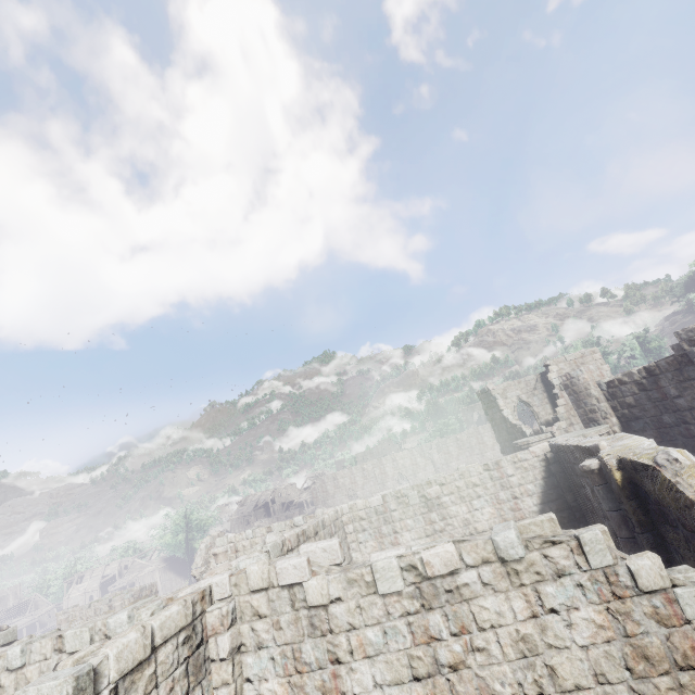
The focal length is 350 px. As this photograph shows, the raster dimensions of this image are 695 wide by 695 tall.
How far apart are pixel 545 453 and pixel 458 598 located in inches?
412

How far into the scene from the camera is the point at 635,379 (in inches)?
540

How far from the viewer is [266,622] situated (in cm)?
599

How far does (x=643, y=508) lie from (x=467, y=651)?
257 inches

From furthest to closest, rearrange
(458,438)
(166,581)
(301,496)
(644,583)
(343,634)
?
1. (301,496)
2. (166,581)
3. (458,438)
4. (343,634)
5. (644,583)

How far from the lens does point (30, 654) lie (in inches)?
272

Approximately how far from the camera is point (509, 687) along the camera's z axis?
4941 millimetres

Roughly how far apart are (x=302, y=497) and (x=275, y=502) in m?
7.08

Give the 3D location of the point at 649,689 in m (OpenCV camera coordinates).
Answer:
(4.00, 4.52, 4.60)

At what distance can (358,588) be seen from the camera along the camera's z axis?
577 centimetres

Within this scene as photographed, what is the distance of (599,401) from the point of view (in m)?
14.8

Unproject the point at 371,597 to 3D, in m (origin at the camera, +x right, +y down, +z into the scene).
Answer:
(0.40, 4.09, 5.68)

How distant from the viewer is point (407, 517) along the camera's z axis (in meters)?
14.5

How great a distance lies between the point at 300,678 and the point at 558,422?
20163 mm

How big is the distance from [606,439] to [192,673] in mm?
11261

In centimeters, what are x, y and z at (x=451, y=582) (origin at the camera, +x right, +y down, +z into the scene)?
(164, 371, 549)

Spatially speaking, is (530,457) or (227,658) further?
(530,457)

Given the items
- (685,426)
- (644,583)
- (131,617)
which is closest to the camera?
(644,583)

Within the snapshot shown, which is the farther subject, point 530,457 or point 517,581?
point 530,457

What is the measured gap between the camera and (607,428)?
14.2m

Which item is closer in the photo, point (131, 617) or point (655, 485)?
point (131, 617)

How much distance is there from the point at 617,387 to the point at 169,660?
16.9 metres

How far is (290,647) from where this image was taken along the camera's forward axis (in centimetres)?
577
